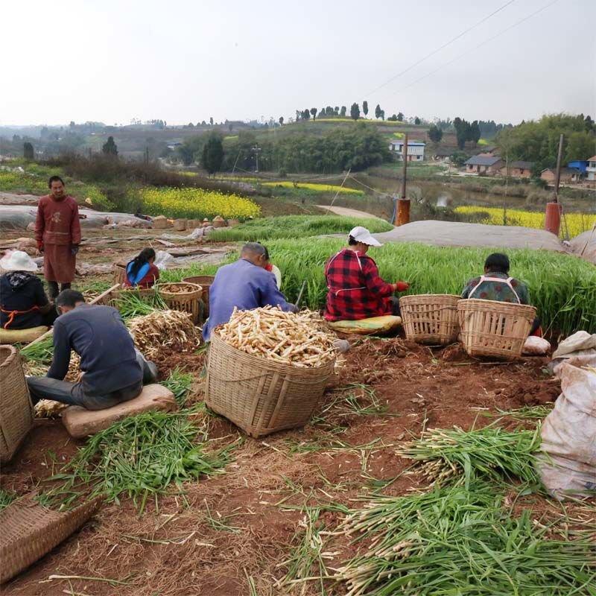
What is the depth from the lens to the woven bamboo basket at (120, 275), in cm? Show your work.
Opposite edges: (119, 262), (119, 284)
Actual span parallel to the image plane: about 26.2 cm
Span in pixels = 284 - 262 = 22 px
Focal length: about 610 px
Depth = focal length * actual span / span in pixels = 610 * 26.2 / 22 = 726.5 cm
